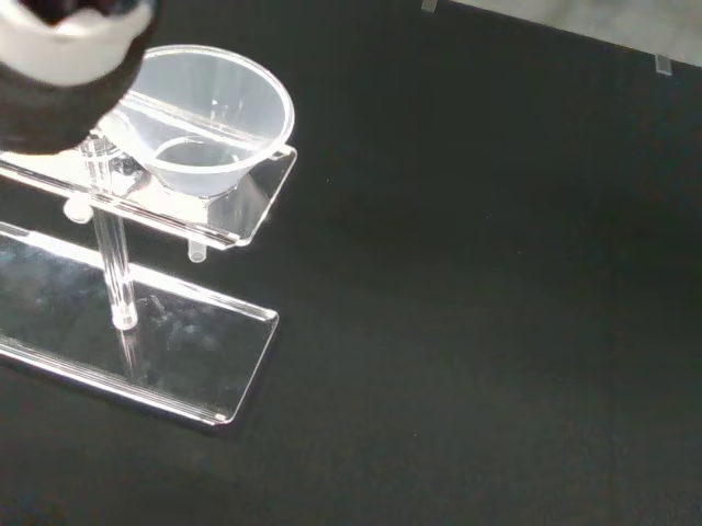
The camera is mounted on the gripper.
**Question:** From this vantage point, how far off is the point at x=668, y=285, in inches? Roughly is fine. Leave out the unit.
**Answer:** 23

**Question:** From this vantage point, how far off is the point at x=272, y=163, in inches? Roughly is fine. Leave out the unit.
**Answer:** 14

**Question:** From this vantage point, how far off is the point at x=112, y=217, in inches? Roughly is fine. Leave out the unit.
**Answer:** 15

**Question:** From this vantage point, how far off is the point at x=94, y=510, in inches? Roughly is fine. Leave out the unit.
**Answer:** 16

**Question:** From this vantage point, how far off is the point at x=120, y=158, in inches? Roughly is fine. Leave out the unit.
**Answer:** 13

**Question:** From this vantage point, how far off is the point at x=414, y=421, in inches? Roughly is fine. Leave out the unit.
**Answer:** 18

